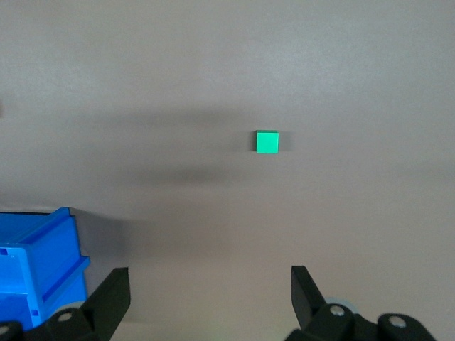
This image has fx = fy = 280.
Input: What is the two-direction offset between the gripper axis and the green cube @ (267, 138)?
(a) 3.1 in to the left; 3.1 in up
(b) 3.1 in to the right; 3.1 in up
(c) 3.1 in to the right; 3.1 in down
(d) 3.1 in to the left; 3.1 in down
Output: b
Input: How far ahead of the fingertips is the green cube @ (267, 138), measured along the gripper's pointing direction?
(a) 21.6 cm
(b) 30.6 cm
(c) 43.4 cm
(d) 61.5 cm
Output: b
